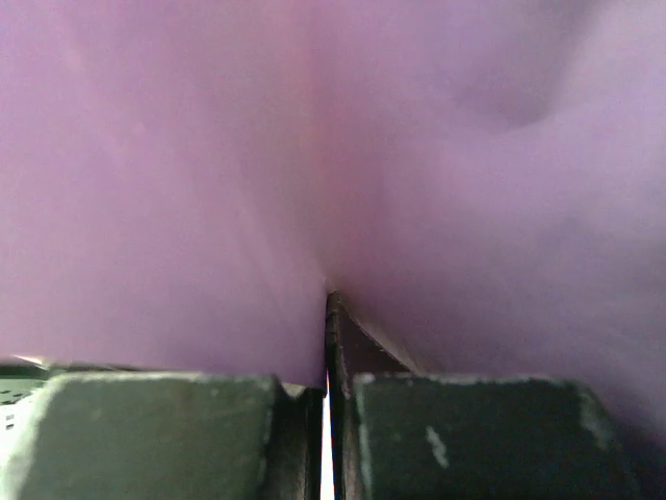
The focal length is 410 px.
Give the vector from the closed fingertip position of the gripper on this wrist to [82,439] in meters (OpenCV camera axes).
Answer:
(-0.017, -0.003, -0.119)

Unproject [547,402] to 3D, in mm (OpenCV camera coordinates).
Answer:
(17, 12, 32)

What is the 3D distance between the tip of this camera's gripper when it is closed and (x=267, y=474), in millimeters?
115

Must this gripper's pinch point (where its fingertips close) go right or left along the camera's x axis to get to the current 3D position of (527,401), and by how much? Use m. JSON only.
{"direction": "right", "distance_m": 0.018}

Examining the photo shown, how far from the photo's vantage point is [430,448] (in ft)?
0.10

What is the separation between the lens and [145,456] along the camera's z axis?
0.098ft

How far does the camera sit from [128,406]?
3.2 cm

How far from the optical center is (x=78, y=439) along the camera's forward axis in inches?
1.20

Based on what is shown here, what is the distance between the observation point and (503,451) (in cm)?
3.0

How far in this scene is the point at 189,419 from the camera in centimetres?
3.1

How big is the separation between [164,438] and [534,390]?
0.03m

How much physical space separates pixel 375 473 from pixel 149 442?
17mm

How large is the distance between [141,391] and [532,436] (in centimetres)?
3.1

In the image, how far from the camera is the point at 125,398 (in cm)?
3.3

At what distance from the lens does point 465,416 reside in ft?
0.10

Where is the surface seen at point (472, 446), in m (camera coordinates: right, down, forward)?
(0.011, 0.014, 0.030)

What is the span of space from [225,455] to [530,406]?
2.4 cm

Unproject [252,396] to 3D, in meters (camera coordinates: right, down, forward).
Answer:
(-0.006, 0.012, 0.033)

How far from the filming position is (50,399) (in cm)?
3.3
